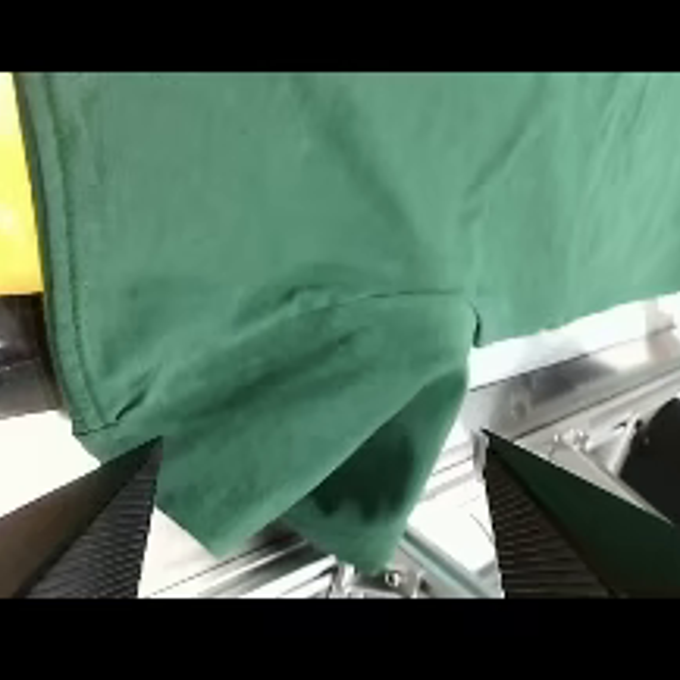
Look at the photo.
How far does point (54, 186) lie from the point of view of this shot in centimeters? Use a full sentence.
The image puts point (54, 186) at a depth of 19.2 cm.
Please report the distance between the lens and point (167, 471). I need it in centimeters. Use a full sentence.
Point (167, 471) appears at a camera distance of 24.4 cm.
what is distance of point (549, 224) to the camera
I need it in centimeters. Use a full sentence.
Point (549, 224) is at a depth of 37.7 cm.
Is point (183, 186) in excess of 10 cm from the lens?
Yep
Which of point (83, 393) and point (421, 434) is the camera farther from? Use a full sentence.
Of point (83, 393) and point (421, 434), the camera is farther from point (421, 434).
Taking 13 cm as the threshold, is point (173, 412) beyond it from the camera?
Yep
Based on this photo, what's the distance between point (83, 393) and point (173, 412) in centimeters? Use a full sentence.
As the crow flies, point (83, 393) to point (173, 412) is 3.5 cm.
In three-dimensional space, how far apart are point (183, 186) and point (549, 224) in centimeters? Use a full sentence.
The vector from point (183, 186) to point (549, 224) has a length of 21.9 cm.
